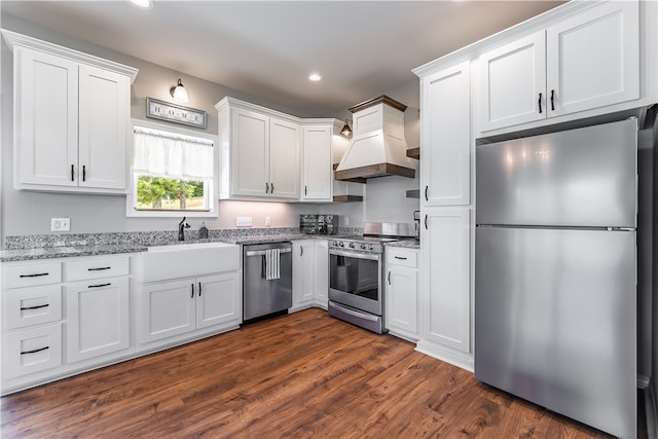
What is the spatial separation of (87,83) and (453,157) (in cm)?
311

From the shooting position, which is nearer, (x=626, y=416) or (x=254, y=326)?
(x=626, y=416)

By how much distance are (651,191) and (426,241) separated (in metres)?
1.51

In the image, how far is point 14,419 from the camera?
173 cm

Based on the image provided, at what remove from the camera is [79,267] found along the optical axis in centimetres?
223

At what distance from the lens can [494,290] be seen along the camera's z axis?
79.2 inches

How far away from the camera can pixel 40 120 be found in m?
2.27

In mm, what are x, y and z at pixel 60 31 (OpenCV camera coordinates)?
(-2397, -1677, 2621)

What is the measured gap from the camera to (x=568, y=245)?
1704mm

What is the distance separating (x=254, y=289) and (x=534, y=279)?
259 centimetres

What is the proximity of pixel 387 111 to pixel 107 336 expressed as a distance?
3426mm

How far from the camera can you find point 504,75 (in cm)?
210

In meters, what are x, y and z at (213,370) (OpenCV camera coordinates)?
(-0.91, 1.19, 2.32)

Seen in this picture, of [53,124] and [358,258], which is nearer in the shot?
[53,124]

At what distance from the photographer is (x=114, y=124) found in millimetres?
2602

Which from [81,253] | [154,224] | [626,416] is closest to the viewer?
[626,416]

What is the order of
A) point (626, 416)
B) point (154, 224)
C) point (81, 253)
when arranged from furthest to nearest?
1. point (154, 224)
2. point (81, 253)
3. point (626, 416)

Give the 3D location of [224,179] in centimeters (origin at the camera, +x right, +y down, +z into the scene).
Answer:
(-124, -48, 348)

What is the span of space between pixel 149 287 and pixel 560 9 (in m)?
3.62

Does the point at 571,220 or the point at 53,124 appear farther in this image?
the point at 53,124

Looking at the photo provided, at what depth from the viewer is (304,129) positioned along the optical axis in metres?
4.09

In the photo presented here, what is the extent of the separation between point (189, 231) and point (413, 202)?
2.64m

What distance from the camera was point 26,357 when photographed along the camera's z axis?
2.02m
